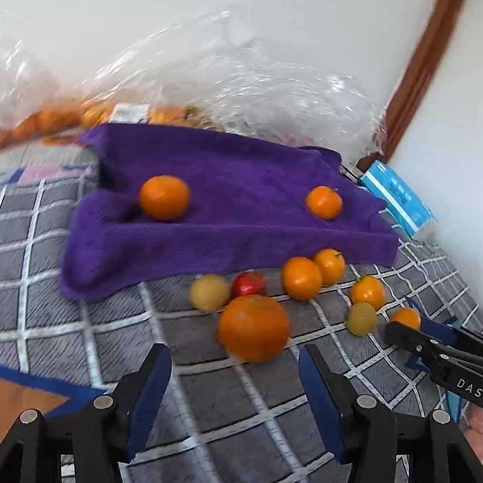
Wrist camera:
Question: Of the grey checked cloth and the purple towel, which sits deeper in the scene?
1: the grey checked cloth
2: the purple towel
Answer: 2

Question: Judging by the image, how wide do you think the big orange located at [253, 323] is?
1: 4.1cm
2: 2.6cm
Answer: 1

Question: At what distance from the camera does the big orange located at [253, 323] appear?
1: 14.3cm
2: 6.8cm
Answer: 1

Question: What is the distance between the big orange located at [253, 323] and the purple towel located at [253, 188], measured point to point?
1: 5.4cm
2: 10.4cm
3: 2.8cm
4: 20.1cm
Answer: 4

